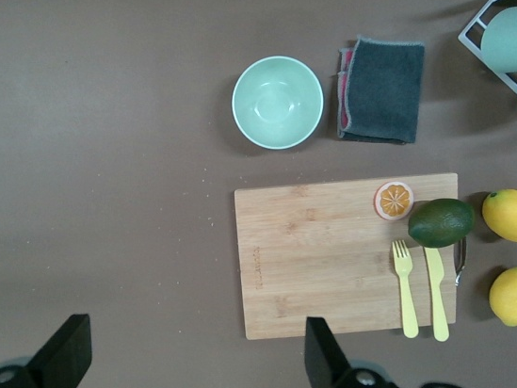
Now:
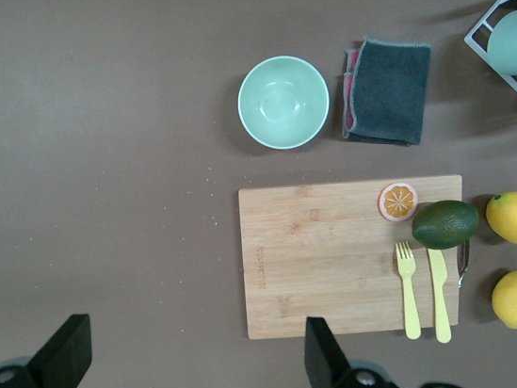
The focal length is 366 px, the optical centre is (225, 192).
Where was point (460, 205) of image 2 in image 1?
[456, 203]
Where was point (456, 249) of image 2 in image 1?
[452, 247]
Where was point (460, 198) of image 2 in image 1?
[455, 196]
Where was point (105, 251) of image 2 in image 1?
[102, 253]
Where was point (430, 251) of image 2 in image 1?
[427, 250]
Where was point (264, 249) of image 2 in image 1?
[260, 249]
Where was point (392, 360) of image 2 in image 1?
[390, 359]
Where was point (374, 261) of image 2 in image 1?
[370, 260]
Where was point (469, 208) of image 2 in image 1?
[465, 206]
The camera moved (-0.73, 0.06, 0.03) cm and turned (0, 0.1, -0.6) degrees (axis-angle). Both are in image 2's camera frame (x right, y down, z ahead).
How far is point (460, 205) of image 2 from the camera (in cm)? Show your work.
Match in image 1: (456, 203)
Lens distortion: small
With the camera's turn undone = (456, 203) rotated by (0, -0.1, 0.6) degrees = (455, 205)
Shift in x = 455 - 460 = -5 px, too small to triangulate
Estimated depth ≈ 47.7 cm
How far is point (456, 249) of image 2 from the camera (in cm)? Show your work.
Match in image 1: (452, 247)
Lens distortion: small
With the camera's turn undone = (452, 247) rotated by (0, -0.1, 0.6) degrees = (451, 249)
Shift in x = 451 - 456 = -5 px, too small to triangulate
Estimated depth ≈ 54.4 cm
